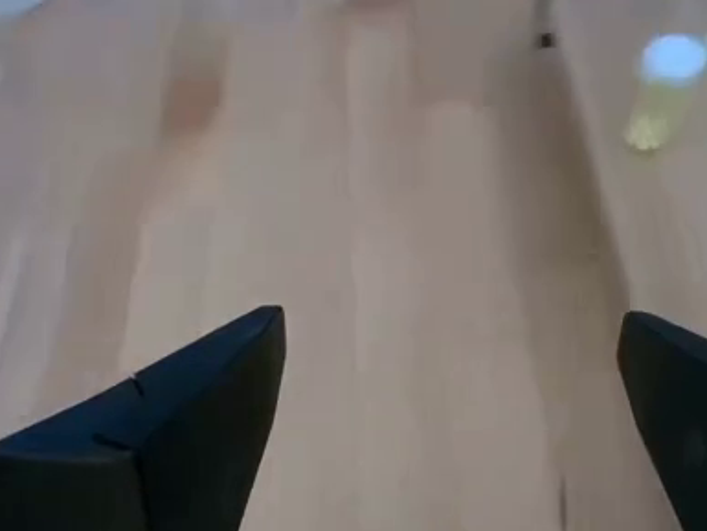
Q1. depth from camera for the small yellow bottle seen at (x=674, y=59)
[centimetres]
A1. 26.7 centimetres from the camera.

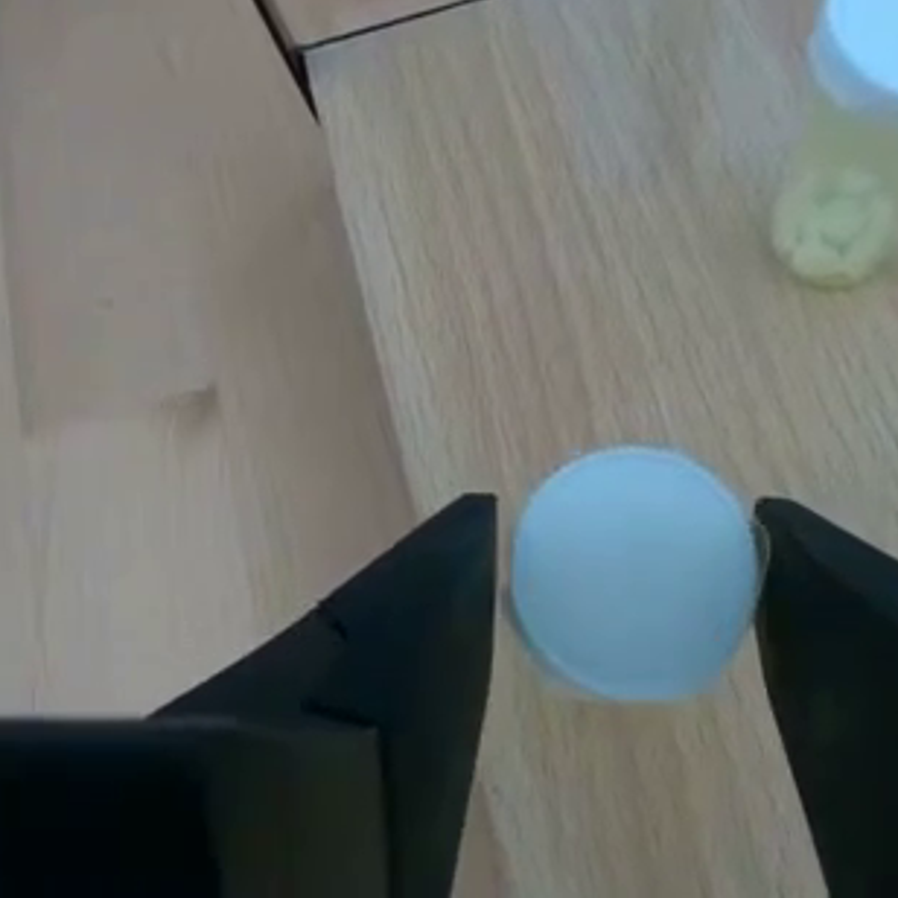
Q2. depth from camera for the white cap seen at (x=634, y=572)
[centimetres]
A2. 10.0 centimetres from the camera.

